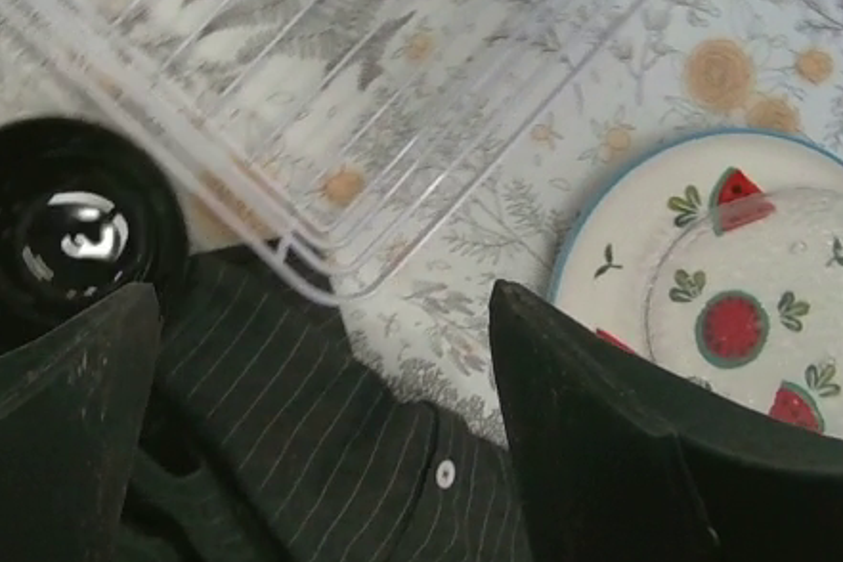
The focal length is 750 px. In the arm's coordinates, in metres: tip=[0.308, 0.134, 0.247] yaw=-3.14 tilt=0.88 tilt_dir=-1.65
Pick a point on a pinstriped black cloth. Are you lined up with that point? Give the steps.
Pinstriped black cloth: pixel (310, 513)
Where the gripper would land if lowered straight down: (285, 240)
Gap right in the picture ≈ 0.008 m
Gap up in the picture ≈ -0.112 m
Picture right, in the arm's axes = (cos(yaw), sin(yaw)) = (cos(-3.14), sin(-3.14)) = (-1.000, -0.002)
Picture up, in the arm's axes = (-sin(yaw), cos(yaw)) = (0.002, -1.000)
Move = gap right × picture right + gap up × picture up = 0.008 × (-1.000, -0.002) + (-0.112) × (0.002, -1.000) = (-0.008, 0.112) m
New position = tip + move = (0.308, 0.134) + (-0.008, 0.112) = (0.300, 0.246) m
Length of the move = √((-0.008)² + 0.112²) = 0.112 m
Lined up (within 0.02 m)? 0.112 ≥ 0.02, so no
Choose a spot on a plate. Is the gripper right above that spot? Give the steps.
Plate: pixel (742, 260)
Where the gripper would land if lowered straight down: (285, 240)
Gap right in the picture ≈ 0.241 m
Gap up in the picture ≈ -0.011 m
Picture right, in the arm's axes = (cos(yaw), sin(yaw)) = (cos(-3.14), sin(-3.14)) = (-1.000, -0.002)
Picture up, in the arm's axes = (-sin(yaw), cos(yaw)) = (0.002, -1.000)
Move = gap right × picture right + gap up × picture up = 0.241 × (-1.000, -0.002) + (-0.011) × (0.002, -1.000) = (-0.241, 0.011) m
New position = tip + move = (0.308, 0.134) + (-0.241, 0.011) = (0.067, 0.145) m
Length of the move = √((-0.241)² + 0.011²) = 0.241 m
Lined up (within 0.02 m)? 0.241 ≥ 0.02, so no
